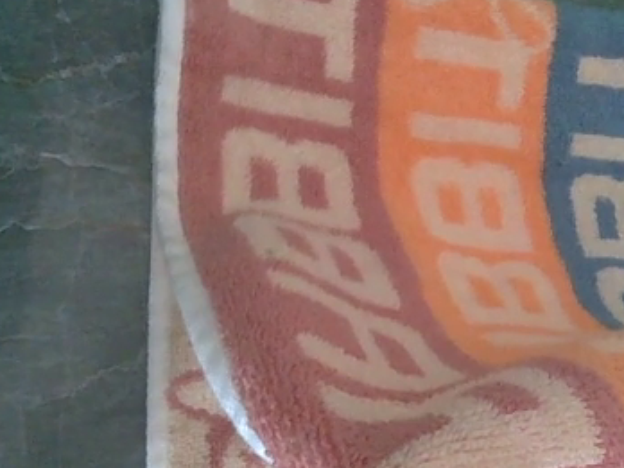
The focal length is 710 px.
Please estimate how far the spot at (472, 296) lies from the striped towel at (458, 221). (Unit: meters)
I get 0.026 meters.

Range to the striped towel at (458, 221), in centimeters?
23.2 centimeters from the camera.

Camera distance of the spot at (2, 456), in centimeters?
20.6 centimeters, roughly.

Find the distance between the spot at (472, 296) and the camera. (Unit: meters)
0.222 meters, roughly.

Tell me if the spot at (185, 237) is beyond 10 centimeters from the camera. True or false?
true

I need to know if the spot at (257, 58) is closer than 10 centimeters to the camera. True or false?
false

